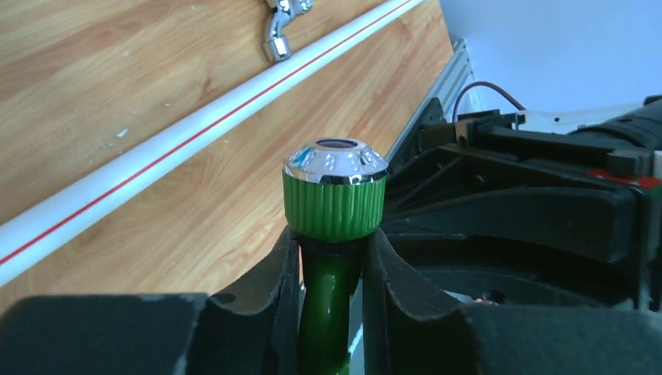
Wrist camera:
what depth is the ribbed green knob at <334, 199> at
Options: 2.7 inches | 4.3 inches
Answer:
4.3 inches
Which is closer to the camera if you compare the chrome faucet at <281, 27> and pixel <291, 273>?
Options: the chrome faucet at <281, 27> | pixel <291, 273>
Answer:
pixel <291, 273>
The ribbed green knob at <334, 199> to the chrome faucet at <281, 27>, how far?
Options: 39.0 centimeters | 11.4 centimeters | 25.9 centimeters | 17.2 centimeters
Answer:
25.9 centimeters
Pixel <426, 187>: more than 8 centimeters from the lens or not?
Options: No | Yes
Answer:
Yes
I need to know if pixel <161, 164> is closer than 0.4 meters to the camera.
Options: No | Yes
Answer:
Yes
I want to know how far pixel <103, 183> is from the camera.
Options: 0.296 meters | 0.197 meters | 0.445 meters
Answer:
0.197 meters
